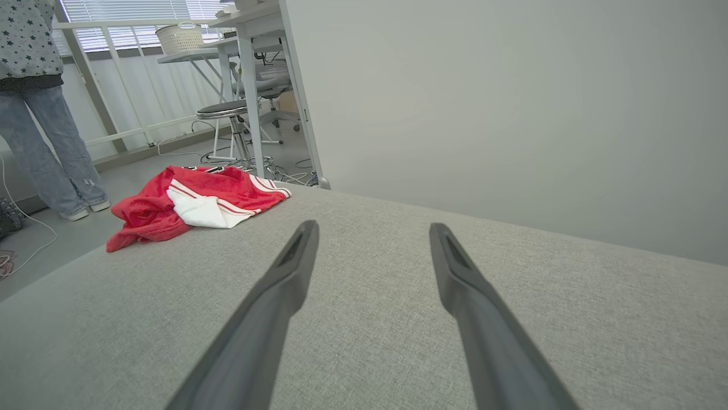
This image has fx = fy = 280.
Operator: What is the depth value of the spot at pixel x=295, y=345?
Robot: Around 22.1 cm
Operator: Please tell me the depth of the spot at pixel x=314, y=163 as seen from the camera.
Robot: Around 86.7 cm
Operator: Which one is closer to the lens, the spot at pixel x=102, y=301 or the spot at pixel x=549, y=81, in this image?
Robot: The spot at pixel x=102, y=301
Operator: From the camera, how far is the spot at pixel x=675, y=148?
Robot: Around 36.9 cm
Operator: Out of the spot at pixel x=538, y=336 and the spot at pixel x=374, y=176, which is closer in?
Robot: The spot at pixel x=538, y=336
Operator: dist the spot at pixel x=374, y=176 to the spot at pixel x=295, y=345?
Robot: Around 56.6 cm
